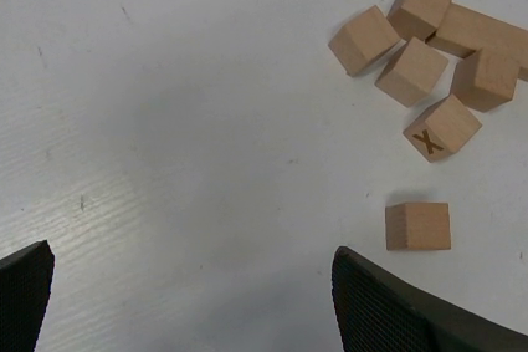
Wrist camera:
Question: To get to the cube at (365, 37) in this view, which way must the elongated block at (465, 31) slide, left or right?
Answer: Left

Question: i'm wondering: would 0.31 metres forward leave the fingertips short of the elongated block at (465, 31)? Yes or no?
Answer: No

Question: Would the gripper fingertips overshoot the cube at (365, 37) given a forward move of 0.5 metres? Yes or no?
Answer: Yes

